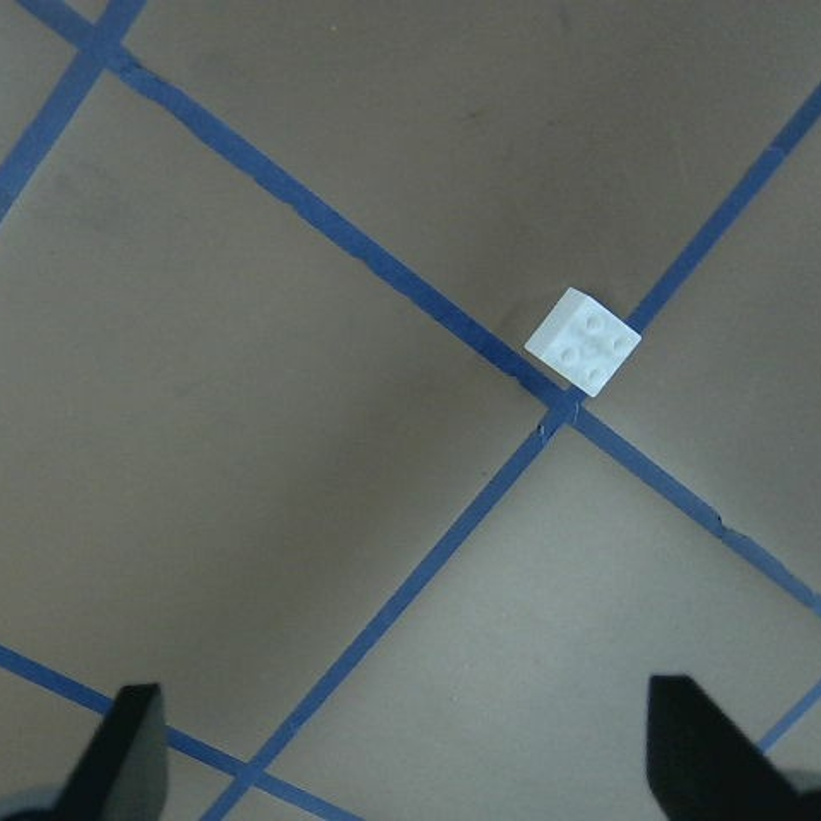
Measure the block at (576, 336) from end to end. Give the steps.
Actual span ≈ 3.6 cm
Edge pixels: (548, 316), (618, 368)
Span in the image = √((618 - 548)² + (368 - 316)²) = 87 px
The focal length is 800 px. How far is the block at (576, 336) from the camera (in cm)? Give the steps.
Distance from the camera = focal length × actual span / span in the image = 800 × 3.6 / 87 = 33.1 cm
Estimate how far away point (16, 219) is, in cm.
29.5
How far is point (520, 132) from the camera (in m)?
0.312
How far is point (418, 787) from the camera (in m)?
0.417
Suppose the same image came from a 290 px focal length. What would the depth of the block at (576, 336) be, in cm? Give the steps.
Distance from the camera = focal length × actual span / span in the image = 290 × 3.6 / 87 = 12.0 cm
